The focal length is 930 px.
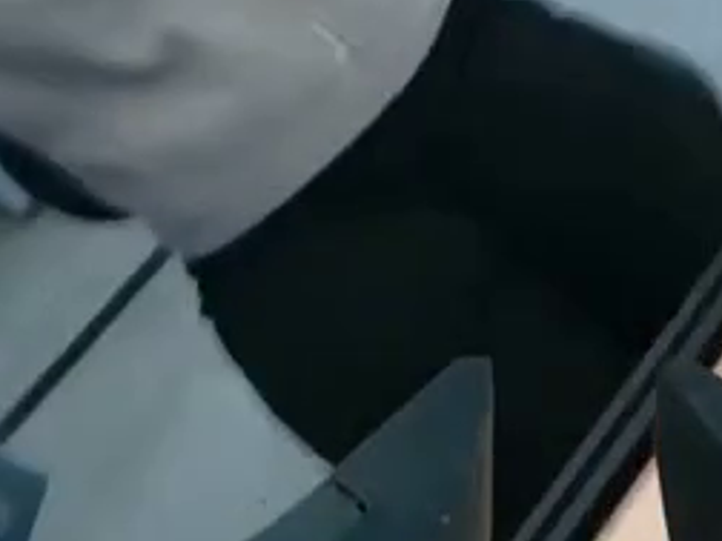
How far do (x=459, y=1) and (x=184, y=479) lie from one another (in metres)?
1.10

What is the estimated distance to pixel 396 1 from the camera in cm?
61.0

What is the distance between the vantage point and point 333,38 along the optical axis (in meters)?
0.60

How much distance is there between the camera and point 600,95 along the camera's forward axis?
58.4cm

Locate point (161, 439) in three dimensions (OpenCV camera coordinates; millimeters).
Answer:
(-326, 282, 1636)

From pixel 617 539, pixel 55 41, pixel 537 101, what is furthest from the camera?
pixel 537 101

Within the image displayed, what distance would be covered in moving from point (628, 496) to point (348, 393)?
280 mm

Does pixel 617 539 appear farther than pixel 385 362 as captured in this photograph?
No

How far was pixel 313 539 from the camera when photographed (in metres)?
0.06

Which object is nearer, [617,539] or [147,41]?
[617,539]

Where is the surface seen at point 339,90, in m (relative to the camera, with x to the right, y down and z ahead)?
(-0.012, -0.116, 0.603)

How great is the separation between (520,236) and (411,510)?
0.54 metres

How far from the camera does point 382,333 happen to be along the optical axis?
60.3cm

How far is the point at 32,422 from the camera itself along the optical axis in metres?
1.88

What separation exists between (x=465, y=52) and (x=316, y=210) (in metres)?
0.15

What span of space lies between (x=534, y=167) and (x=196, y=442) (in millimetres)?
1120

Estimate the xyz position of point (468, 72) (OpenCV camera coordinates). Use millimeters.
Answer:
(73, -132, 614)

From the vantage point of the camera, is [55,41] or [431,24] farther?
[431,24]

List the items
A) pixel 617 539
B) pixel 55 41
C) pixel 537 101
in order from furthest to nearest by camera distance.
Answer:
1. pixel 537 101
2. pixel 55 41
3. pixel 617 539

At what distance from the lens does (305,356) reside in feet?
2.07

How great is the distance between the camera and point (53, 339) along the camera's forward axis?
2.00 metres

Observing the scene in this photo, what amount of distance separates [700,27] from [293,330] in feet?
3.50

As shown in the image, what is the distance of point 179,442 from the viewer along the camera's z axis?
5.273ft
